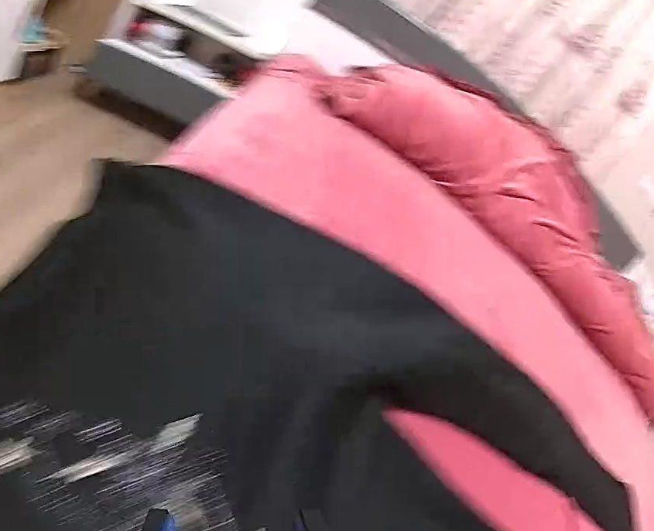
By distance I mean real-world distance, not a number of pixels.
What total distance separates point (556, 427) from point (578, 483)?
9.4cm

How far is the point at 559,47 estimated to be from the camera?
1674mm

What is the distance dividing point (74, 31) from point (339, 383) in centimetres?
209.3

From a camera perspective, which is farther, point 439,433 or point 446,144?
point 446,144

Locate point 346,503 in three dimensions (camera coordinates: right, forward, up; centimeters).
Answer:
(1.4, 23.9, -13.0)

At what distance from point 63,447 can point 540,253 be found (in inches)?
51.42

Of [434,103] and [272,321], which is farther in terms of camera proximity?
[434,103]

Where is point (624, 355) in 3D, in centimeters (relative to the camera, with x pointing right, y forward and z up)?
(99.3, 132.0, -21.5)

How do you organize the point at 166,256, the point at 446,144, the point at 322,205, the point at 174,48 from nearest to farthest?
the point at 166,256, the point at 322,205, the point at 446,144, the point at 174,48

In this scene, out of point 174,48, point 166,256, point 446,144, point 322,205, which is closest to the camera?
point 166,256

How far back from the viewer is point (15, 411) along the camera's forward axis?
6.32 inches

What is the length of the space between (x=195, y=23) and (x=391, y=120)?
0.852 metres

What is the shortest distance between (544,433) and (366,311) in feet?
0.762

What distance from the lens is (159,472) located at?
0.607 feet

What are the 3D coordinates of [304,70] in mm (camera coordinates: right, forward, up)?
(-45, 1448, 638)

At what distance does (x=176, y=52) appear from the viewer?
5.194 ft

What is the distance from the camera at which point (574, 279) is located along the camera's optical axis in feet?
4.167

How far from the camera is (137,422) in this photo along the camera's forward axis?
7.74 inches

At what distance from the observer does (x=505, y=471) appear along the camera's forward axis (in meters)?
0.403

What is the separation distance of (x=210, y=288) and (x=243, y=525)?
6.19 inches

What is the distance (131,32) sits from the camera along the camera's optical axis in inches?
58.93

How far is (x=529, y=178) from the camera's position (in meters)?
1.294

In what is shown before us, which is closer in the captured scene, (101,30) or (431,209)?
(431,209)
